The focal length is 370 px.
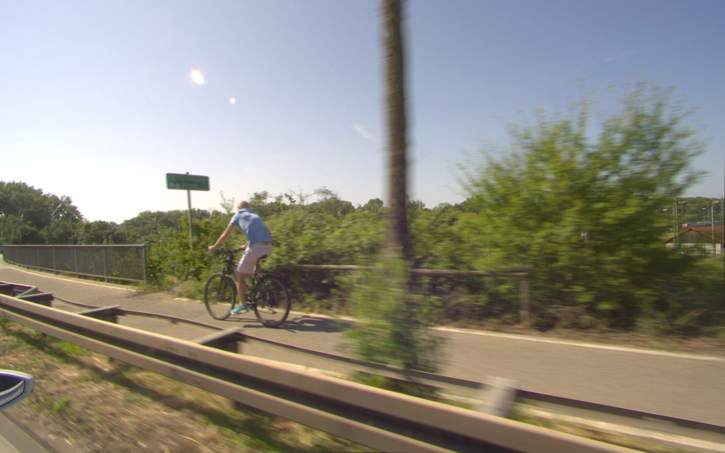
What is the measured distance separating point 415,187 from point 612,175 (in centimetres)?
386

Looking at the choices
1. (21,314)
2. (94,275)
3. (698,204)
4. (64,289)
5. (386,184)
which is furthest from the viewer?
(94,275)

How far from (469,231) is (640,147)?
2293 millimetres

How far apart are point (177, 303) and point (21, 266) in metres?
14.9

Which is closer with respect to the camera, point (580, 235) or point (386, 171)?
point (386, 171)

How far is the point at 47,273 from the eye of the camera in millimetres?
12755

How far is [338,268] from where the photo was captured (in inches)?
235

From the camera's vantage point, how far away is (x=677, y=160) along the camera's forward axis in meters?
4.71

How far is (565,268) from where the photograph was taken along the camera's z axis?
4.57 metres

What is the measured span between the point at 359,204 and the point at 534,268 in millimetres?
4051

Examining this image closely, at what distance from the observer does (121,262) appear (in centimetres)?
968

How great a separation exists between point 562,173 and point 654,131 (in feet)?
3.68

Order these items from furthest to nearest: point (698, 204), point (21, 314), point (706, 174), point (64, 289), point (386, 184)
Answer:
point (64, 289)
point (706, 174)
point (21, 314)
point (698, 204)
point (386, 184)

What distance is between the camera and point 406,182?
2406mm

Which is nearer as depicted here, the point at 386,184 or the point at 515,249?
the point at 386,184

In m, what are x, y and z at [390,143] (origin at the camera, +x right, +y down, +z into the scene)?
(0.18, -0.57, 2.43)

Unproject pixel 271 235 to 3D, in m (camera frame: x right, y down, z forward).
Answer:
(-1.28, 0.03, 5.21)

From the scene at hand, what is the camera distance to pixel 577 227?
4.58 meters

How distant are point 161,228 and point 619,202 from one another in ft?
30.5

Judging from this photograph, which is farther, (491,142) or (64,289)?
(64,289)

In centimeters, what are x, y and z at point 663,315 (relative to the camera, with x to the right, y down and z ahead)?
(410, 107, 506)

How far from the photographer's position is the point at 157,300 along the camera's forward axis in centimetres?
728

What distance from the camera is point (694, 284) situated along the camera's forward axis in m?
5.17
